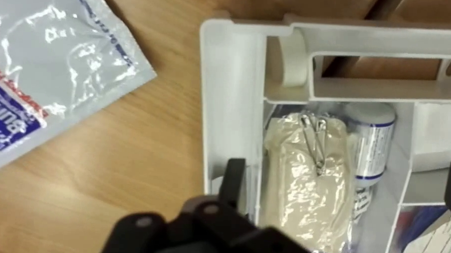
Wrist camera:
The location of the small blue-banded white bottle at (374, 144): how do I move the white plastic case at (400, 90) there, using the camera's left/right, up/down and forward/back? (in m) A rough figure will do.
0.02 m left, then 0.03 m down, then 0.00 m forward

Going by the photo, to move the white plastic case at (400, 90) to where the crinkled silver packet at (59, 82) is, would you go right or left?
left

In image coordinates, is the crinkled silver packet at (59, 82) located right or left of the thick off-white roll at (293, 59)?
left

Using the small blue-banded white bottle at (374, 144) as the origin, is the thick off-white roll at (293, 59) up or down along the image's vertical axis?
up

